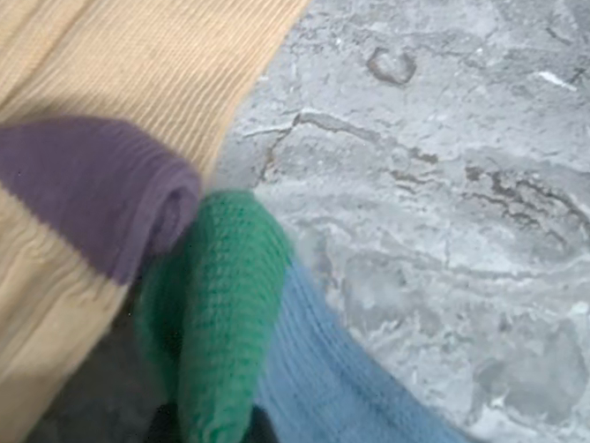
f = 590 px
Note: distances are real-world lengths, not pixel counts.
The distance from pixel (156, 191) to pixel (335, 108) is two inches.
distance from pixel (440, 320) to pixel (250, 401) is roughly three inches
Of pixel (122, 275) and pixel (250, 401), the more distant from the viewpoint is pixel (122, 275).
